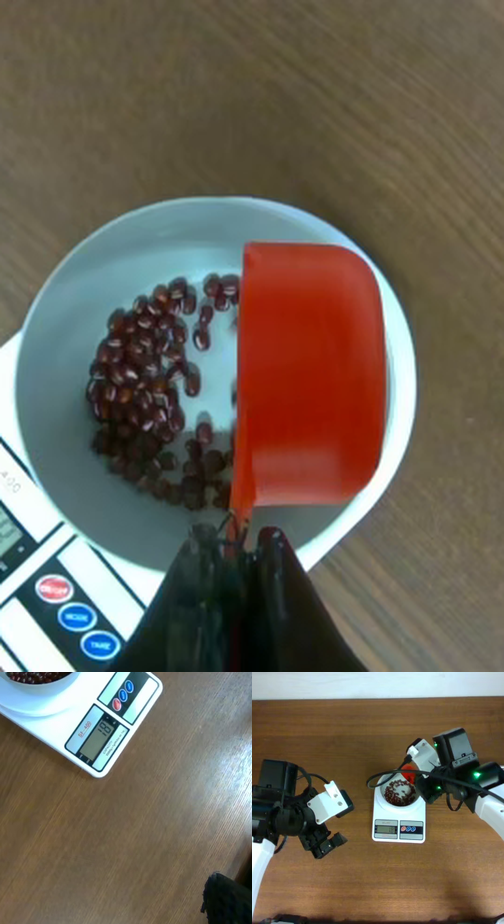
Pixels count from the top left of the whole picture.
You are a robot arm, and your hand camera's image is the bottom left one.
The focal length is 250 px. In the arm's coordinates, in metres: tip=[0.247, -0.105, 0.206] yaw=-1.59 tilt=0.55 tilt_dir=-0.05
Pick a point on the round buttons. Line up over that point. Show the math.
Round buttons: pixel (121, 695)
Where the gripper would land: (89, 840)
Offset right in the picture: about 0.037 m
Offset up in the picture: about 0.184 m
Picture right, in the arm's axes = (cos(yaw), sin(yaw)) = (cos(-1.59), sin(-1.59)) = (-0.019, -1.000)
Picture up, in the arm's axes = (-sin(yaw), cos(yaw)) = (1.000, -0.019)
Move = offset right * picture right + offset up * picture up = 0.037 * (-0.019, -1.000) + 0.184 * (1.000, -0.019) = (0.183, -0.040) m
Goal = tip + move = (0.247, -0.105) + (0.183, -0.040) = (0.430, -0.145) m
Distance to move = sqrt(0.183^2 + (-0.040)^2) = 0.187 m
Lined up already (within 0.02 m)? 0.187 >= 0.02, so no
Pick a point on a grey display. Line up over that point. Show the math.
Grey display: pixel (98, 736)
Where the gripper would land: (89, 840)
Offset right in the picture: about 0.010 m
Offset up in the picture: about 0.128 m
Picture right, in the arm's axes = (cos(yaw), sin(yaw)) = (cos(-1.59), sin(-1.59)) = (-0.019, -1.000)
Picture up, in the arm's axes = (-sin(yaw), cos(yaw)) = (1.000, -0.019)
Move = offset right * picture right + offset up * picture up = 0.010 * (-0.019, -1.000) + 0.128 * (1.000, -0.019) = (0.128, -0.012) m
Goal = tip + move = (0.247, -0.105) + (0.128, -0.012) = (0.375, -0.117) m
Distance to move = sqrt(0.128^2 + (-0.012)^2) = 0.129 m
Lined up already (within 0.02 m)? 0.129 >= 0.02, so no
